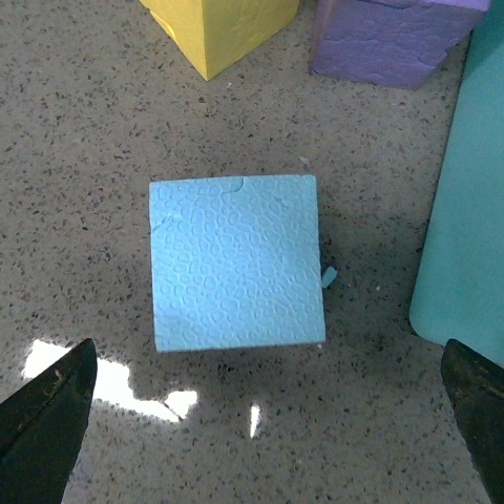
Wrist-cam up/down from the gripper's centerline toward the yellow foam cube: up
L/R of the yellow foam cube w.r.t. gripper: left
the yellow foam cube depth estimate (m): 0.175
